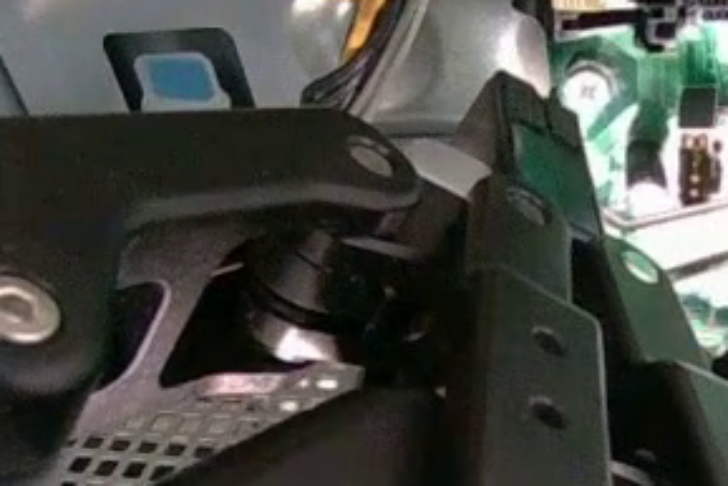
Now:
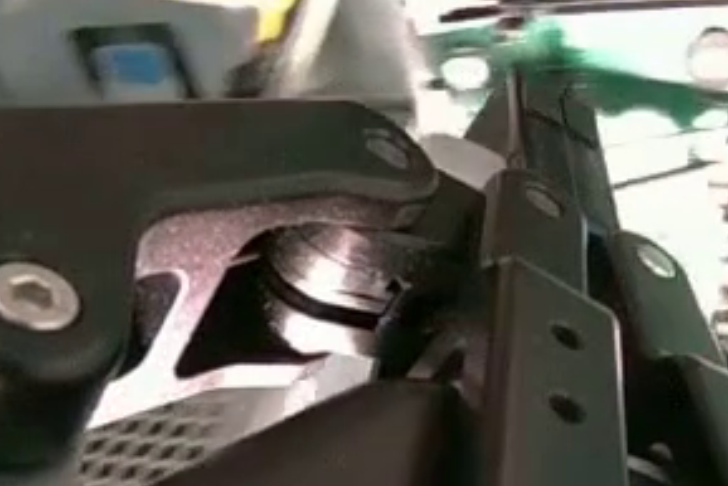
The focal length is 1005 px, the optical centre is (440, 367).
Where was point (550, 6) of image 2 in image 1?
[708, 10]
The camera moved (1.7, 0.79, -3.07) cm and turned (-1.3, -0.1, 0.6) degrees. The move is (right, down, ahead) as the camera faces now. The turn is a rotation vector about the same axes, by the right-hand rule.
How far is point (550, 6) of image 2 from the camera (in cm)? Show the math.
Match in image 1: (708, 10)
Lens distortion: small
With the camera's turn undone = (708, 10) rotated by (1.3, 0.1, -0.6) degrees = (708, -19)
Parallax in x = 708 − 550 = 158 px
Pixels from centre = 708 − 440 = 268 px
Depth = (focal length × move right − pixels from centre × move ahead) / parallax = (1005 × 1.7 − 268 × (-3.07)) / 158 = (1708.5 − (-822.76)) / 158 = 2531.26 / 158 = 16.0 cm
